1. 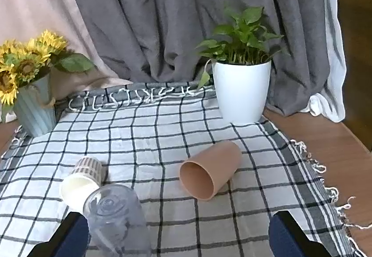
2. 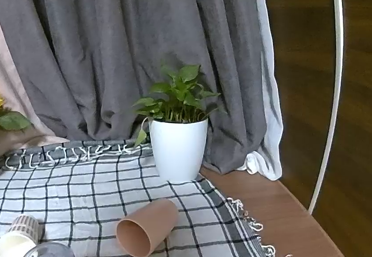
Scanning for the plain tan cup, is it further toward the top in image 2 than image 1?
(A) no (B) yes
A

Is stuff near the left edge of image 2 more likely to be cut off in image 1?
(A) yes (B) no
B

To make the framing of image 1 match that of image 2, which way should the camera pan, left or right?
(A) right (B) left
A

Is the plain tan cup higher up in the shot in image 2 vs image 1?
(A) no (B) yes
A

